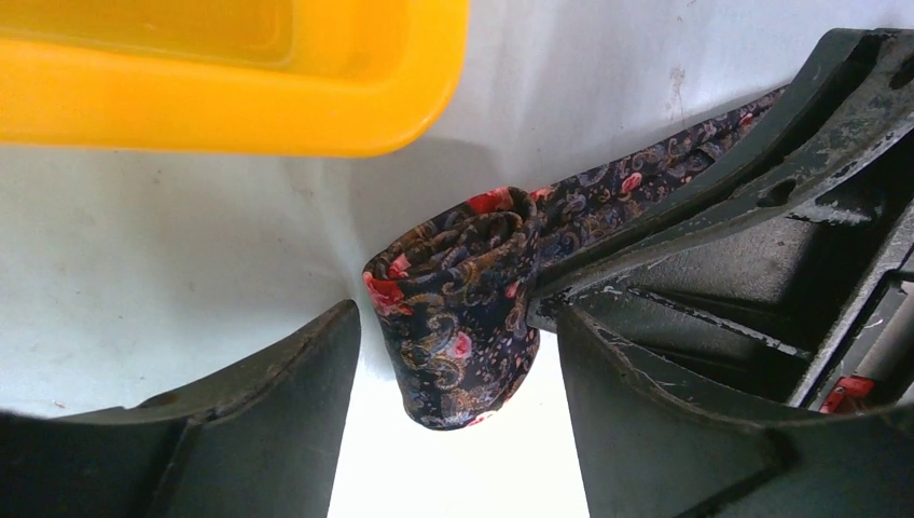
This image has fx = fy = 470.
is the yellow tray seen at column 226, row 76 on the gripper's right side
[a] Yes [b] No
[b] No
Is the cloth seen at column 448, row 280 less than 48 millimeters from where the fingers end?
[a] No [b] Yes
[b] Yes
